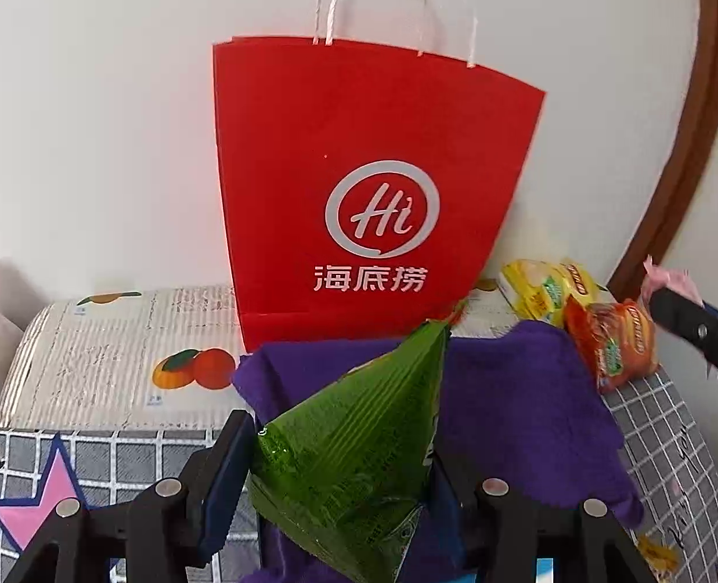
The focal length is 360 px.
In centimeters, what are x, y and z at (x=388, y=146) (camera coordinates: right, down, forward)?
(2.0, -9.4, 21.8)

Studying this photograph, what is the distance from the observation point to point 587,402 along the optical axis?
29.9cm

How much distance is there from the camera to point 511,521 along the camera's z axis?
0.059 m

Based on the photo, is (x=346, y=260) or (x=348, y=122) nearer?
(x=348, y=122)

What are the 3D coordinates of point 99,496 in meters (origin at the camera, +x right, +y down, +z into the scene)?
(-0.203, 0.158, 0.191)

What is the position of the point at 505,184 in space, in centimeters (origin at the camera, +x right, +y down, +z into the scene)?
(11.6, -8.6, 25.6)

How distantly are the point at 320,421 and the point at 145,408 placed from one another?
0.258 m

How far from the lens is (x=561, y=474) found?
0.874 ft

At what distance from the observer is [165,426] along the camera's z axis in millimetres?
254

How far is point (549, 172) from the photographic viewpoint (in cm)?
40.7

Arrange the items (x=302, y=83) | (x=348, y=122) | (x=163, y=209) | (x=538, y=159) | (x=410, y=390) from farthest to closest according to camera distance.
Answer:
(x=538, y=159) → (x=163, y=209) → (x=348, y=122) → (x=302, y=83) → (x=410, y=390)

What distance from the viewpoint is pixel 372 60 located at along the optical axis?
178mm

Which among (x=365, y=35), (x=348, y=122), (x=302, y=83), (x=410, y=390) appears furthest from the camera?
(x=365, y=35)

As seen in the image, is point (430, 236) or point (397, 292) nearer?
point (430, 236)

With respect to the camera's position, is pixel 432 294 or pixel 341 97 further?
pixel 432 294

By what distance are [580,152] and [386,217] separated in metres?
0.344

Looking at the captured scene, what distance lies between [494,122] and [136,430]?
36.9 centimetres

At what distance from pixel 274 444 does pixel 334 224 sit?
185 millimetres

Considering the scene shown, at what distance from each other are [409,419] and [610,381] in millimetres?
386

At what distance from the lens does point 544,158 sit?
390 millimetres

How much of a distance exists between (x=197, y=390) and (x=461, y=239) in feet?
0.869

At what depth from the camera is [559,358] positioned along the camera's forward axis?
0.340 m

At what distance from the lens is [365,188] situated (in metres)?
0.236
